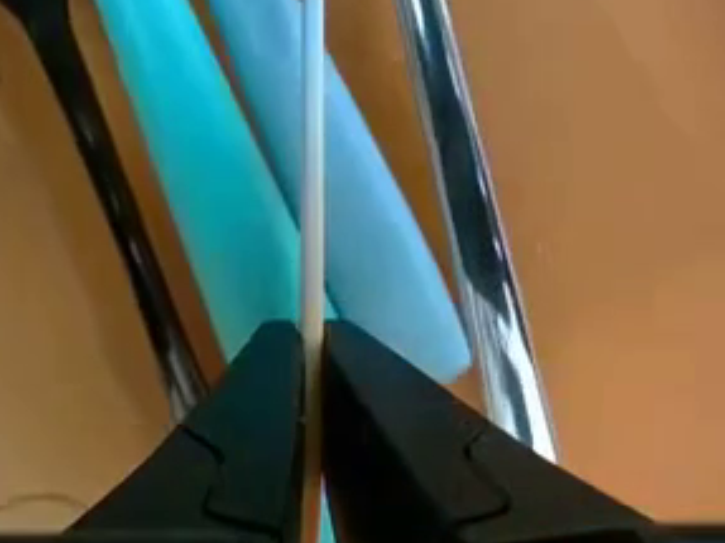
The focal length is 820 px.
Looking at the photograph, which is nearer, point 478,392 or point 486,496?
point 486,496

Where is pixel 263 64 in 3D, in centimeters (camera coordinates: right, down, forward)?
(-1.4, -2.8, 11.1)

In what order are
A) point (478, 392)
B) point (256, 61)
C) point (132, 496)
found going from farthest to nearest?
point (478, 392) → point (256, 61) → point (132, 496)

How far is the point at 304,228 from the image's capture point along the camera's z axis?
11.4cm

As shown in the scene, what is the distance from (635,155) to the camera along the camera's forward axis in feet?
0.426

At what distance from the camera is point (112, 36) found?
4.23 inches

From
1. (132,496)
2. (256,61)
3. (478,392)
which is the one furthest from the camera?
(478,392)

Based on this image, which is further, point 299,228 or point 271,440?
point 299,228

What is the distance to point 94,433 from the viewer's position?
139mm

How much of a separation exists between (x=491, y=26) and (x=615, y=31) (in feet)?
0.059

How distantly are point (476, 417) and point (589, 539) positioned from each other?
0.117 feet

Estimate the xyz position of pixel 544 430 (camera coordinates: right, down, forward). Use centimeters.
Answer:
(2.8, 2.5, 13.6)

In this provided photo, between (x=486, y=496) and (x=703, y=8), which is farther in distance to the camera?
(x=703, y=8)

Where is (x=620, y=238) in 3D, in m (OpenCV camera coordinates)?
(0.039, -0.005, 0.133)

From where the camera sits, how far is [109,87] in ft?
0.397

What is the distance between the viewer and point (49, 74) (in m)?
0.121

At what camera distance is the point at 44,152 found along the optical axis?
4.98 inches

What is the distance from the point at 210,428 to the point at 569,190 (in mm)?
77

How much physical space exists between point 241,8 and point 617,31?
0.056m

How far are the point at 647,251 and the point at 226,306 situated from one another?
0.066 m

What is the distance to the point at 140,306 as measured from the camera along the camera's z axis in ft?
0.436

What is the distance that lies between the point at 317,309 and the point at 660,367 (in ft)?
0.202

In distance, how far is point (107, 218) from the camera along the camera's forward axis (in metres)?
0.129
